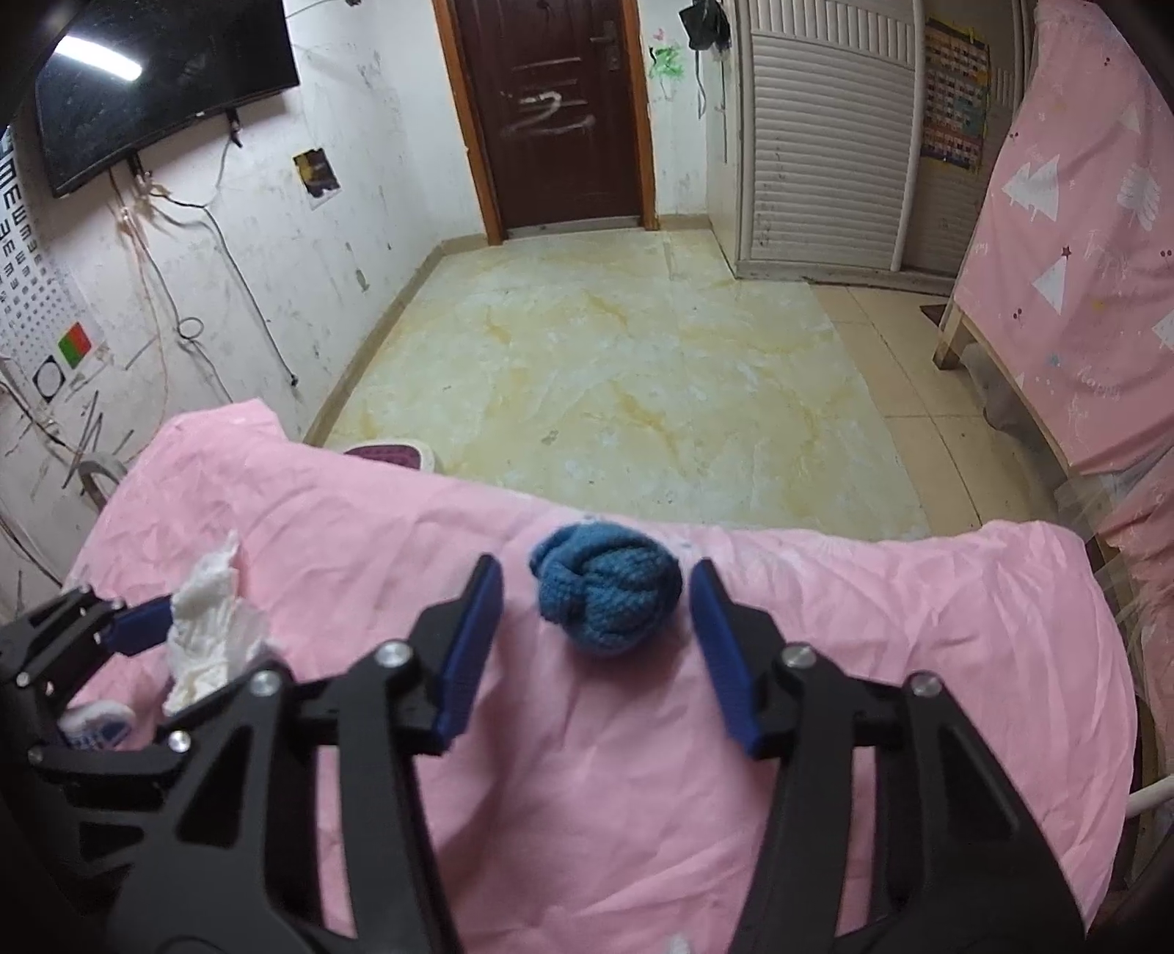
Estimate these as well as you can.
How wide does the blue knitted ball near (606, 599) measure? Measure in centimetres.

3.8 cm

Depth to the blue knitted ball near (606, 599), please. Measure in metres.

0.102 m

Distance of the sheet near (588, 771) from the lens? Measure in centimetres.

9.4 cm

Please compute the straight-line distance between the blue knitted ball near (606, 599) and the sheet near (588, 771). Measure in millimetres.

46 mm

